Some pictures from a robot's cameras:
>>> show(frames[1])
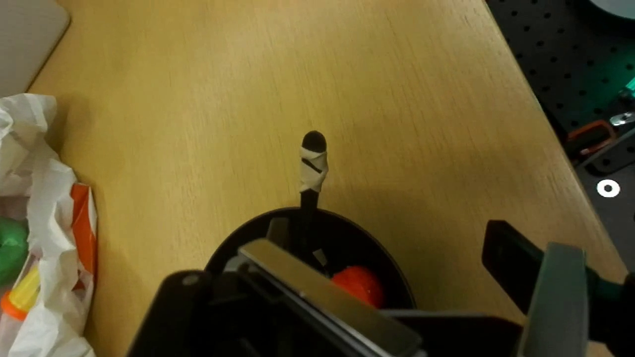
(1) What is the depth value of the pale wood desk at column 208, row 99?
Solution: 40.2 centimeters
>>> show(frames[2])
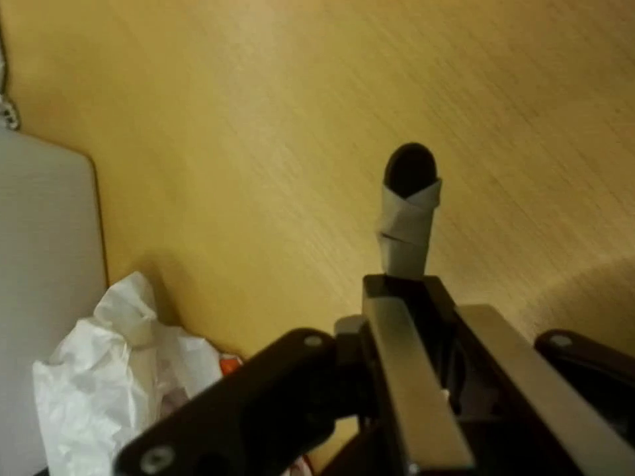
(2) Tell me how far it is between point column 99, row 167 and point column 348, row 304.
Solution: 32.7 centimeters
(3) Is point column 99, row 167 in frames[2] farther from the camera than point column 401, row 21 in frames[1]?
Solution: yes
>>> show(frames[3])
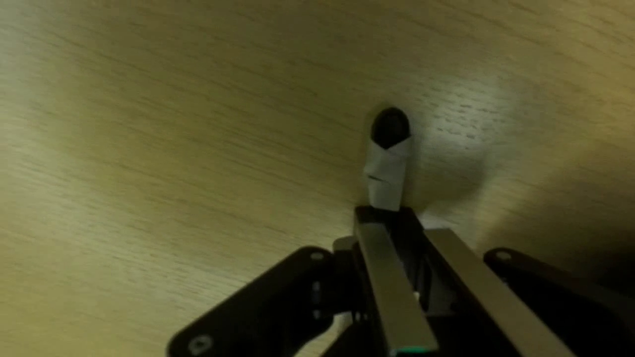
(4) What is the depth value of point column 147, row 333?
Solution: 20.6 centimeters
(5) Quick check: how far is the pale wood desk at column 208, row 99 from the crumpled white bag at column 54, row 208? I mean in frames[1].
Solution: 20.5 centimeters
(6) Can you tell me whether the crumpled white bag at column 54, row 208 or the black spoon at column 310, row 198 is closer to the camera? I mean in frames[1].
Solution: the black spoon
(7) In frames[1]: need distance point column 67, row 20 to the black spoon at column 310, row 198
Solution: 49.3 centimeters
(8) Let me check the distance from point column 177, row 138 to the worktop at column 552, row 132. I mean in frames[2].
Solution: 30.3 centimeters
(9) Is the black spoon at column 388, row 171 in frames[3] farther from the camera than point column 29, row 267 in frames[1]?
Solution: no
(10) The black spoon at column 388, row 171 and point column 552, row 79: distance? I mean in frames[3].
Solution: 7.6 centimeters
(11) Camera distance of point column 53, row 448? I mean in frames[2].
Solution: 46.9 centimeters
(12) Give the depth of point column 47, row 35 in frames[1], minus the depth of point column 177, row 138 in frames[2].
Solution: 7.3 centimeters
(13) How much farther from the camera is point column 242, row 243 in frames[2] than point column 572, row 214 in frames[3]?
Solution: 24.2 centimeters
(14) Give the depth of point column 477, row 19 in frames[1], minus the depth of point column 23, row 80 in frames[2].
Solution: -25.2 centimeters
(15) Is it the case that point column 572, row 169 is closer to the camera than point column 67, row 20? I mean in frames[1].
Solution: yes
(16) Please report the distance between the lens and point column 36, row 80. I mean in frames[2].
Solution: 55.2 centimeters
